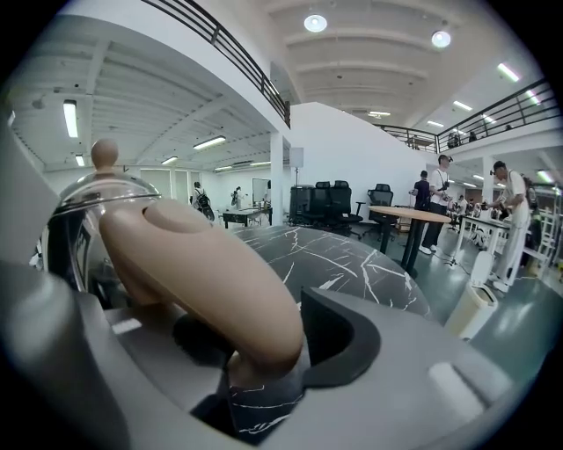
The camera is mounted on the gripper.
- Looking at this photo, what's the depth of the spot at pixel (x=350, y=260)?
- Depth: 0.340 m.
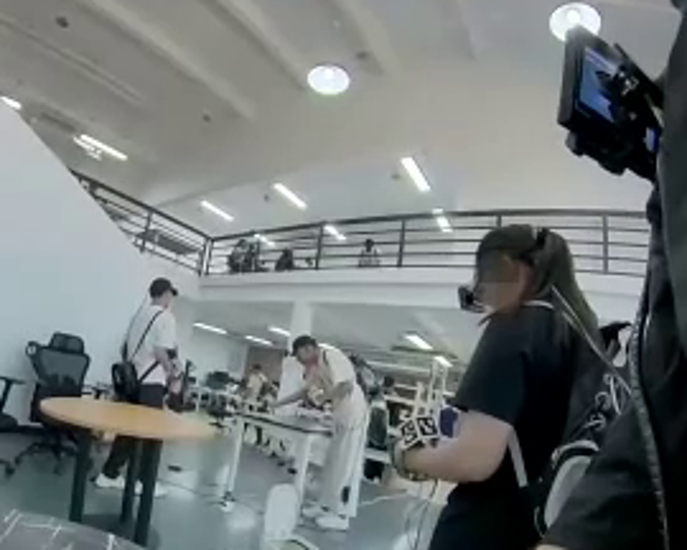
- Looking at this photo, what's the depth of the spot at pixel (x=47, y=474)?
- Depth: 2.089 m.
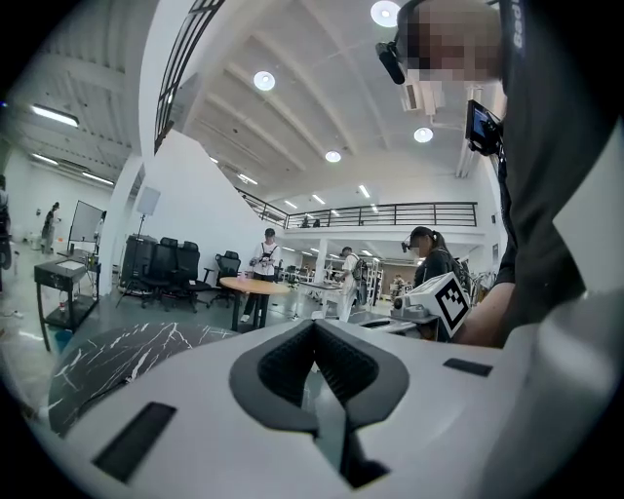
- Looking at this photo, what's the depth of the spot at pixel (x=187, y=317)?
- Depth: 1.753 m.
